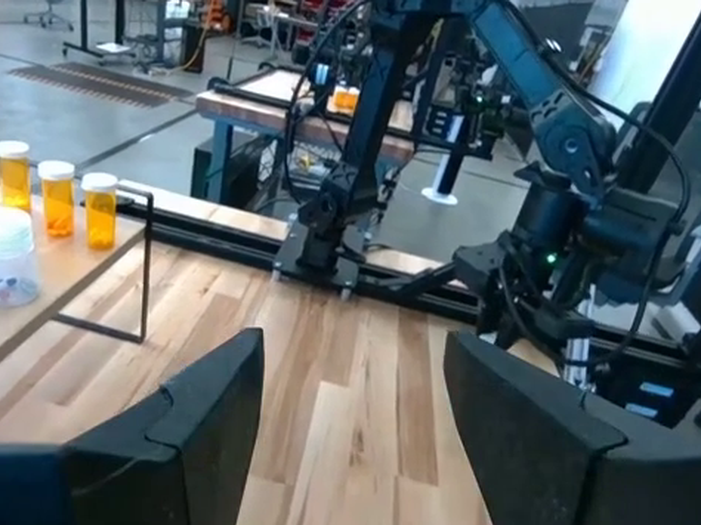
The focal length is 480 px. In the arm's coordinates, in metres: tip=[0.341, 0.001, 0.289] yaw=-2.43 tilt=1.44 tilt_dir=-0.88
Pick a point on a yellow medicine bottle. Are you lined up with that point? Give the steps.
Yellow medicine bottle: at (55, 170)
Spot straight below the gripper: below the image
Error right in the image ≈ -0.218 m
Error up in the image ≈ 0.299 m
Image right, in the arm's axes = (cos(yaw), sin(yaw)) = (cos(-2.43), sin(-2.43)) = (-0.757, -0.653)
Image up, in the arm's axes = (-sin(yaw), cos(yaw)) = (0.653, -0.757)
Move = error right × image right + error up × image up = -0.218 × (-0.757, -0.653) + 0.299 × (0.653, -0.757) = (0.360, -0.084) m
Goal = tip + move = (0.341, 0.001) + (0.360, -0.084) = (0.701, -0.083) m
Length of the move = √(0.360² + (-0.084)²) = 0.370 m
Lined up (within 0.02 m)? 0.370 ≥ 0.02, so no
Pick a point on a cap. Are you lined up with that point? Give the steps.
Cap: at (101, 182)
Spot straight below the gripper: below the image
Error right in the image ≈ -0.178 m
Error up in the image ≈ 0.294 m
Image right, in the arm's axes = (cos(yaw), sin(yaw)) = (cos(-2.43), sin(-2.43)) = (-0.757, -0.653)
Image up, in the arm's axes = (-sin(yaw), cos(yaw)) = (0.653, -0.757)
Move = error right × image right + error up × image up = -0.178 × (-0.757, -0.653) + 0.294 × (0.653, -0.757) = (0.327, -0.106) m
Goal = tip + move = (0.341, 0.001) + (0.327, -0.106) = (0.668, -0.105) m
Length of the move = √(0.327² + (-0.106)²) = 0.344 m
Lined up (within 0.02 m)? 0.344 ≥ 0.02, so no
